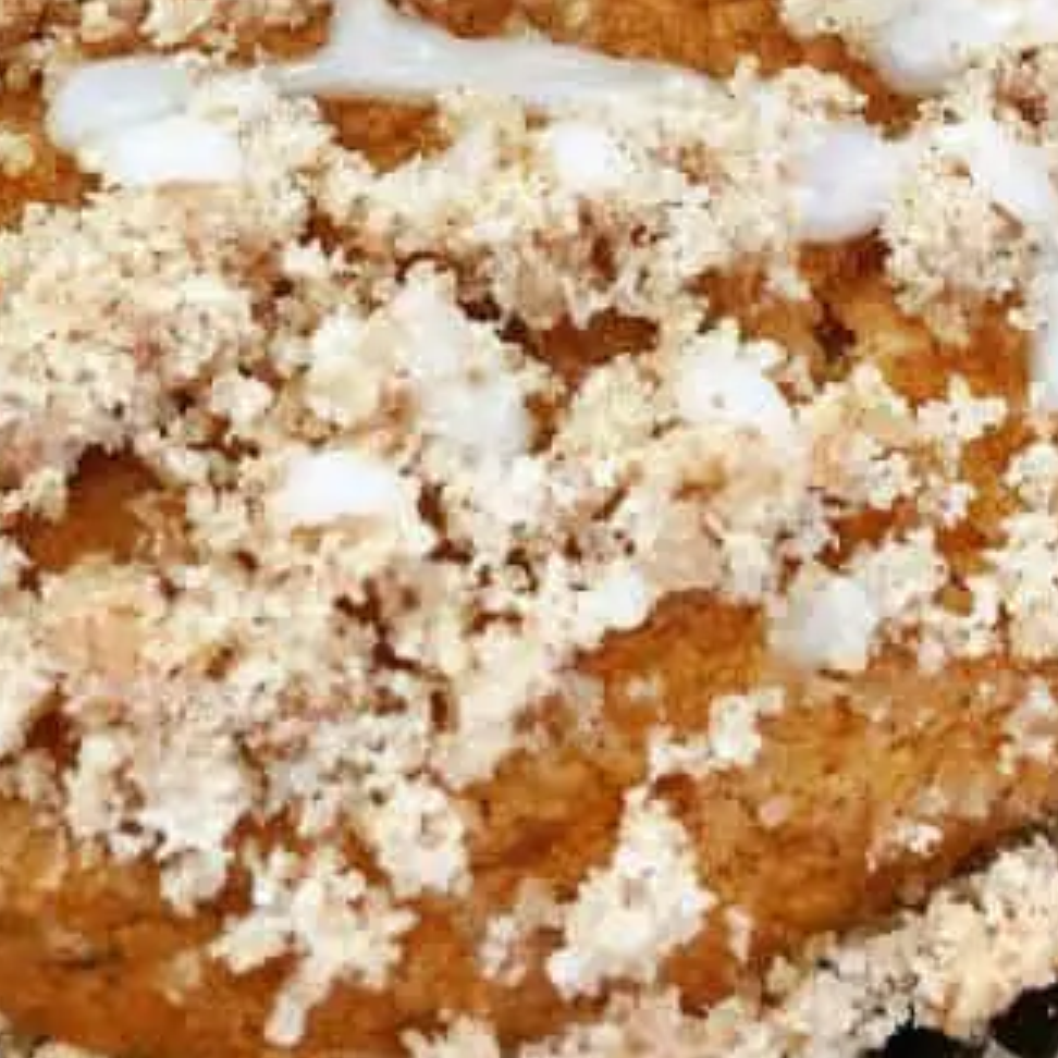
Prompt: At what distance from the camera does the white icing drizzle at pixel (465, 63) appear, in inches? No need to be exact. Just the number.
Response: 7

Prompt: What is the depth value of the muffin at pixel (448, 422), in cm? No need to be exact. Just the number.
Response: 17

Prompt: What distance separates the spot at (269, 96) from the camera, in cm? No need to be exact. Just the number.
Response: 17

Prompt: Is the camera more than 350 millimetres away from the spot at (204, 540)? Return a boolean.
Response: False

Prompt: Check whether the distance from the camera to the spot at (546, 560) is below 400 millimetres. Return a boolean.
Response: True

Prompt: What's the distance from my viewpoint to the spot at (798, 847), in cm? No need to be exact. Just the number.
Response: 17

